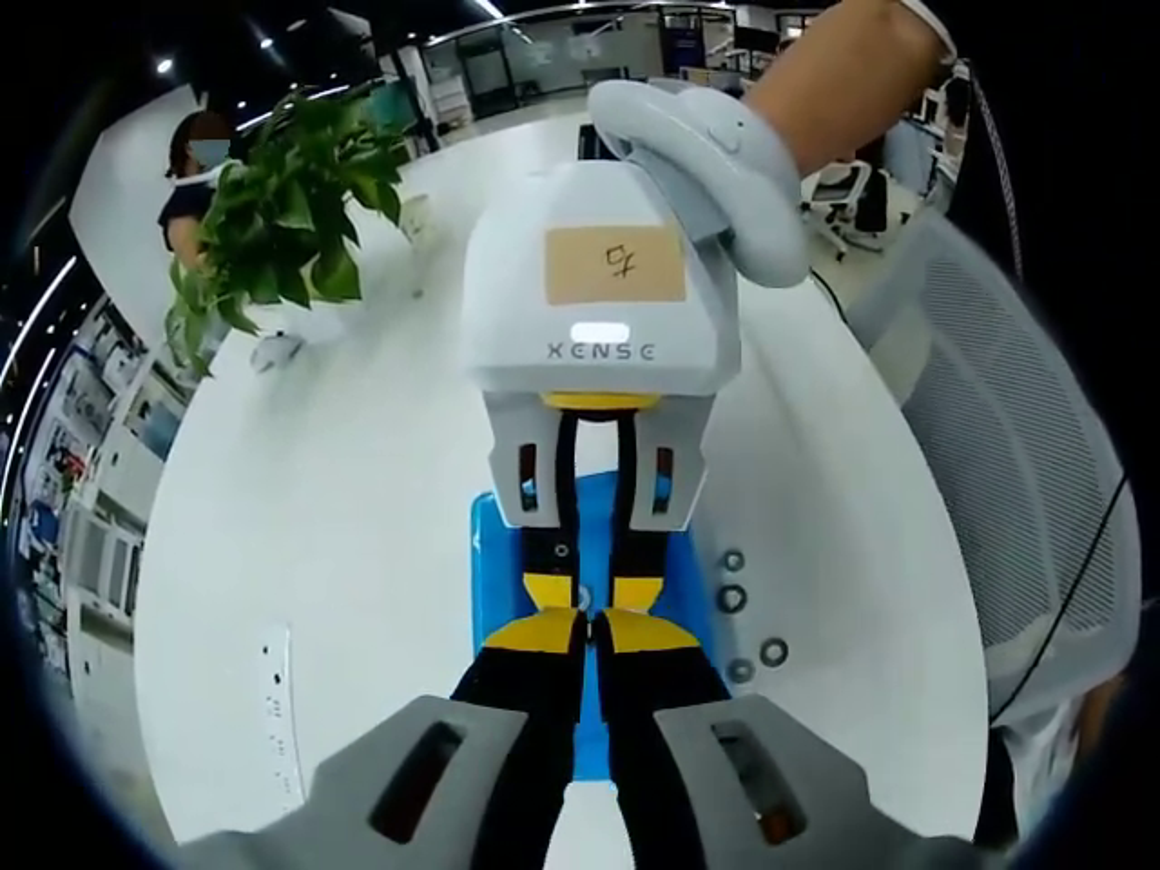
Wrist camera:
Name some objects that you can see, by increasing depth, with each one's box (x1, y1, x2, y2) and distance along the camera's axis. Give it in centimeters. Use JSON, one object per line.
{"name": "metal nut", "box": [727, 658, 756, 685], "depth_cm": 18.7}
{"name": "metal nut", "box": [759, 638, 788, 669], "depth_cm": 18.9}
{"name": "blue plastic tray", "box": [471, 471, 716, 781], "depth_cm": 21.0}
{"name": "metal nut", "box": [716, 584, 749, 614], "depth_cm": 21.3}

